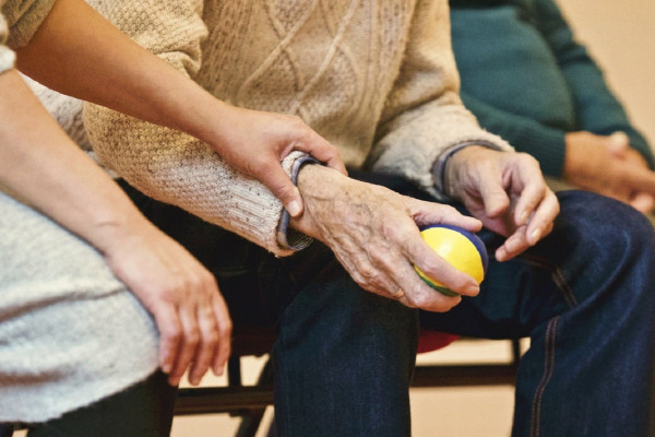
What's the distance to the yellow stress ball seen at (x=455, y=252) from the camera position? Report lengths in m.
Close to 0.891 m.
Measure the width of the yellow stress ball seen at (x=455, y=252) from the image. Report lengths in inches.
2.4 in, roughly.
